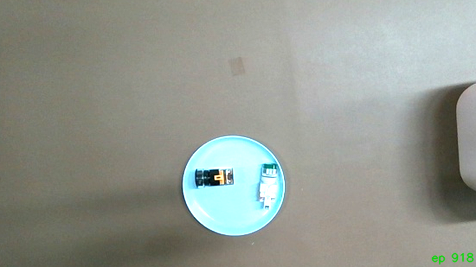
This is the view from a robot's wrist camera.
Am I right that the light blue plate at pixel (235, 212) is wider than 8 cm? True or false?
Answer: True.
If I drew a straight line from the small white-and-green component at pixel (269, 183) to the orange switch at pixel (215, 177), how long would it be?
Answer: 9.8 cm.
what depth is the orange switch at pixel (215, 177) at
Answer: 59.9 cm.
